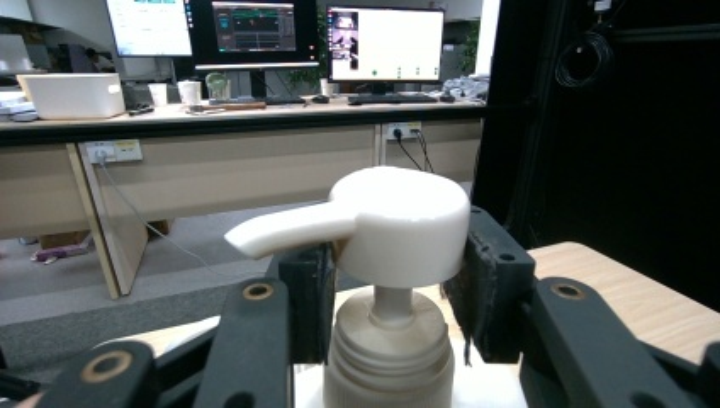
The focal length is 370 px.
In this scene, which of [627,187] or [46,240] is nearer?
[627,187]

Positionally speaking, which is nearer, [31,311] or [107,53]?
[31,311]

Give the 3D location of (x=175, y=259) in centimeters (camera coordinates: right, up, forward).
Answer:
(-94.9, -28.1, 189.3)

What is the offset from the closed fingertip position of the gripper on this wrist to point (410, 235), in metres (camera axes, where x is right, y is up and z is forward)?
(0.001, 0.001, -0.038)

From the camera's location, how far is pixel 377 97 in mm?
1810

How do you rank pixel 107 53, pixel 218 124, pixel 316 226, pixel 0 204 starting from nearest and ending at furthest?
pixel 316 226
pixel 218 124
pixel 0 204
pixel 107 53

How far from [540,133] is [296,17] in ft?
3.990

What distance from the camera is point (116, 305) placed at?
5.063ft

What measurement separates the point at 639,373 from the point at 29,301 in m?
2.129

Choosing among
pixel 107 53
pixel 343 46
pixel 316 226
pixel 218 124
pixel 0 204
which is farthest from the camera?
pixel 107 53

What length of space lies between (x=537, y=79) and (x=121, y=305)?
1.878 m

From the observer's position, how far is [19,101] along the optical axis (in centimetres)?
143.5

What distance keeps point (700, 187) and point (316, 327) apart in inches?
52.09

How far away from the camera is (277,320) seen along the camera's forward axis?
0.208 feet

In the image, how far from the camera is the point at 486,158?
4.775ft

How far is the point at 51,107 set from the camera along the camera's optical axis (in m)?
1.302

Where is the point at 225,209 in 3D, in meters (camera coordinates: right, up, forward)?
(-0.589, -0.023, 1.610)

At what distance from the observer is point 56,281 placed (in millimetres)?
1700

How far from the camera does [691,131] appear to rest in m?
1.002

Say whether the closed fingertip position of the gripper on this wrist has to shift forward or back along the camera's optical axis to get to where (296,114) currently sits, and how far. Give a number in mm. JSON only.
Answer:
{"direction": "forward", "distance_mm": 959}

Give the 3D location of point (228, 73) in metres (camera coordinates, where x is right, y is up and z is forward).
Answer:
(-0.645, 0.643, 1.804)

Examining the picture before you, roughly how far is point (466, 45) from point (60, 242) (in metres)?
4.619

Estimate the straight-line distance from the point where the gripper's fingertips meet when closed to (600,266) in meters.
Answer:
0.647

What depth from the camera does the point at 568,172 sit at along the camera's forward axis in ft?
4.465

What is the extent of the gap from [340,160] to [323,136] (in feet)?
0.450

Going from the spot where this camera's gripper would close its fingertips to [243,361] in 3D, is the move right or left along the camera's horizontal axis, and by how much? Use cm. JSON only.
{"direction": "left", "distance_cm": 2.7}

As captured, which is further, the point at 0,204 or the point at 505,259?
the point at 0,204
